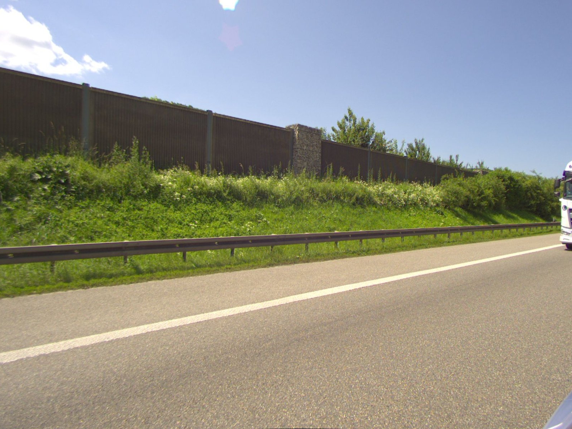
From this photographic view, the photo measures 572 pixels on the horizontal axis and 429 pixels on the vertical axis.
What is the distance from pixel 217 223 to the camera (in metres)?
12.9

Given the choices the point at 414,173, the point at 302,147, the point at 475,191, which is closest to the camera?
the point at 302,147

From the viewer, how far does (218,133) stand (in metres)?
16.8

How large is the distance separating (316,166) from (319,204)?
400 centimetres

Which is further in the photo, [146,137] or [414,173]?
[414,173]

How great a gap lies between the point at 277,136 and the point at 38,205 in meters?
11.6

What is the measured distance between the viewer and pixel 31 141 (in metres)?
12.4

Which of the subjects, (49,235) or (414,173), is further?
(414,173)

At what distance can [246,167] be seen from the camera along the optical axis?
58.8ft

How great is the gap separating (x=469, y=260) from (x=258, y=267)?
628cm

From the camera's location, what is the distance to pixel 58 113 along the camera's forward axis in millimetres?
12856

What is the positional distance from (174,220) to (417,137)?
2945 cm

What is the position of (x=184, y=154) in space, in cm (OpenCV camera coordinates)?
(-446, -256, 1586)

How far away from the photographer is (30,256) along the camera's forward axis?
6.71 meters

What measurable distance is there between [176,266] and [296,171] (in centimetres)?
1231

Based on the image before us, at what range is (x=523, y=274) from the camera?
8110 mm

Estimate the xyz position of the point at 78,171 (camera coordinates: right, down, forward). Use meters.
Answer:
(-6.56, -1.31, 11.55)

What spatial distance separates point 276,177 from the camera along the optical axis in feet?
58.1

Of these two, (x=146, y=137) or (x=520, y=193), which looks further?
(x=520, y=193)

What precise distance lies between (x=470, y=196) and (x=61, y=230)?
1035 inches

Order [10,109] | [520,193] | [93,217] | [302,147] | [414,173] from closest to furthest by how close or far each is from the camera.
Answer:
[93,217] → [10,109] → [302,147] → [414,173] → [520,193]

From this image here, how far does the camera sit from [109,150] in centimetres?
1391

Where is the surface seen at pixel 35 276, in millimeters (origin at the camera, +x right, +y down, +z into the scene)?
(-4731, 1123, 6948)
